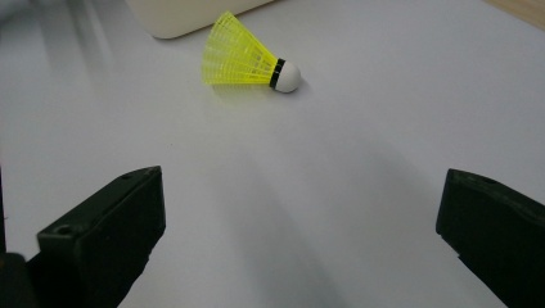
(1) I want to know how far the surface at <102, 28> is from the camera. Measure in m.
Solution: 0.333 m from the camera.
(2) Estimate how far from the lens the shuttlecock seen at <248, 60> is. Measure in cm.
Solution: Looks like 23.5 cm.
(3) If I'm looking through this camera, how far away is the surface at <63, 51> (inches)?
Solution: I'd estimate 12.4 in.
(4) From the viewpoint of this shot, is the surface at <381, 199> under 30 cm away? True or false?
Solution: true
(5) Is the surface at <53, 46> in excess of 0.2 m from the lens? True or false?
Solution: true
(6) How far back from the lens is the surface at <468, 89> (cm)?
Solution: It's roughly 24.6 cm from the lens.
